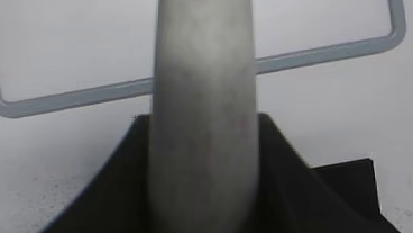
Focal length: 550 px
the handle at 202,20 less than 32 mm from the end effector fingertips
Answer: no
